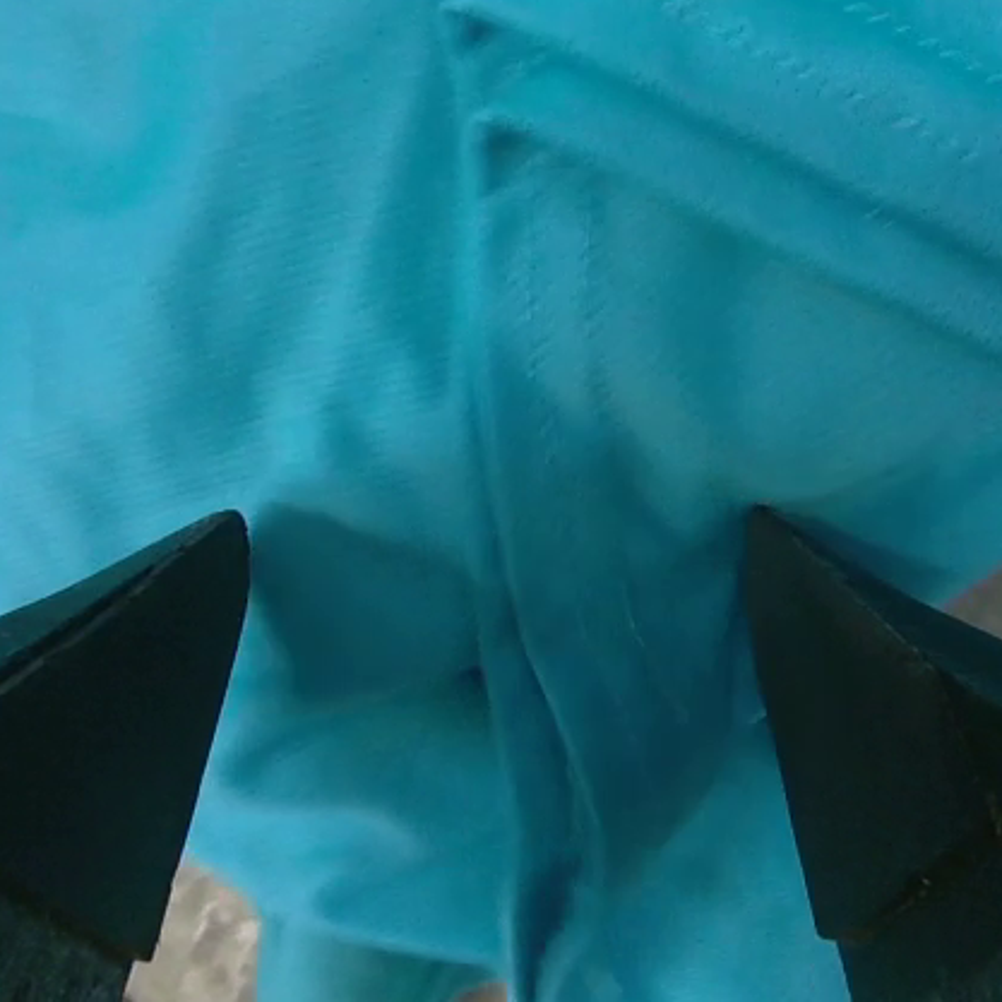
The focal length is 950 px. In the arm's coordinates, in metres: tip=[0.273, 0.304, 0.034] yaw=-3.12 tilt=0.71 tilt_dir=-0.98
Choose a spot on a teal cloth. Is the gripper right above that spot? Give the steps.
Teal cloth: pixel (488, 219)
Going straight down, the gripper lands at: (492, 538)
Offset right in the image ≈ 0.005 m
Offset up in the image ≈ 0.050 m
Image right, in the arm's axes = (cos(yaw), sin(yaw)) = (cos(-3.12), sin(-3.12)) = (-1.000, -0.022)
Image up, in the arm's axes = (-sin(yaw), cos(yaw)) = (0.022, -1.000)
Move = offset right · image right + offset up · image up = 0.005 · (-1.000, -0.022) + 0.050 · (0.022, -1.000) = (-0.004, -0.050) m
Goal = tip + move = (0.273, 0.304) + (-0.004, -0.050) = (0.269, 0.254) m
Distance to move = √((-0.004)² + (-0.050)²) = 0.050 m
Lined up (within 0.02 m)? 0.050 ≥ 0.02, so no
